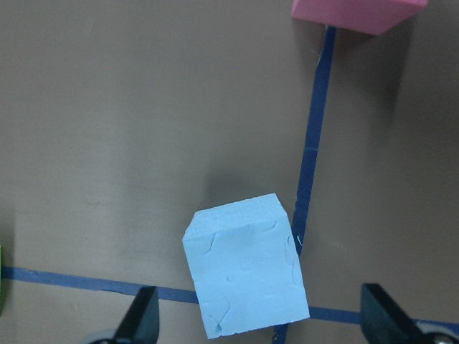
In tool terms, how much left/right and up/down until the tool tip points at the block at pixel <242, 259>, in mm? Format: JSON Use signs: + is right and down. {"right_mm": -6, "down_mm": -8}
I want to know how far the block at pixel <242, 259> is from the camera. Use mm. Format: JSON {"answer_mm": 182}
